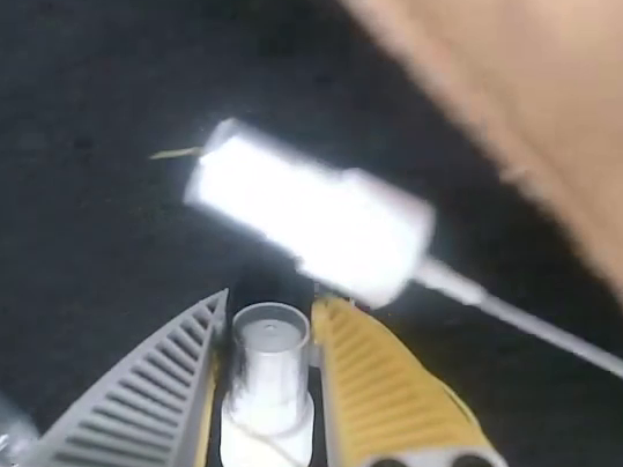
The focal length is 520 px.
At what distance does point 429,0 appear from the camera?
0.099 m

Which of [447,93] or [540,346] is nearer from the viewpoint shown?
[447,93]

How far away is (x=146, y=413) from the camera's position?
0.091 meters

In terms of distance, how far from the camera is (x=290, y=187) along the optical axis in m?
0.101

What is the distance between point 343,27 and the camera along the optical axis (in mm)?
103

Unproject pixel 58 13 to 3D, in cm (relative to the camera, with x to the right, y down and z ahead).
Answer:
(-5.0, -4.4, 10.4)

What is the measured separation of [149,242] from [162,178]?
0.058 ft

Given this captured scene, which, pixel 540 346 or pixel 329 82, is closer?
pixel 329 82

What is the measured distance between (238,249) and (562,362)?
8.9 cm

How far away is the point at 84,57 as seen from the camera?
0.352 ft

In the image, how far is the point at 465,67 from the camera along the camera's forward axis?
0.342ft

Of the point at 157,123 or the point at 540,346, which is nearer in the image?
the point at 157,123

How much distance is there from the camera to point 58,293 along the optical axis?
0.136 meters

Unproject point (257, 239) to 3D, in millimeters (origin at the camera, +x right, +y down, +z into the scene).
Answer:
(-13, 2, 126)

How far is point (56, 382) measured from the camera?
0.151 metres

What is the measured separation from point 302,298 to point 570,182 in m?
0.066

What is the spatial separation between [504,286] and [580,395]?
0.140 feet

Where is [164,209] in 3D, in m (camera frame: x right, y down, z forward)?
(-0.035, -0.006, 0.123)

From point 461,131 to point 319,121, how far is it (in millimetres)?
30

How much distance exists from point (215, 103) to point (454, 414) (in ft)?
0.251

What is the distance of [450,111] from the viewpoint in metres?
0.109
